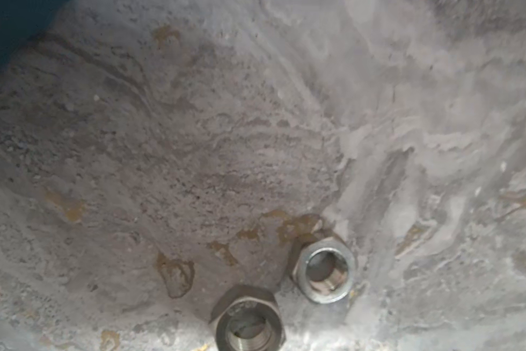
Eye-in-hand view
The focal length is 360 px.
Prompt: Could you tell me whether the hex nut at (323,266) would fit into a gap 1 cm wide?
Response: No.

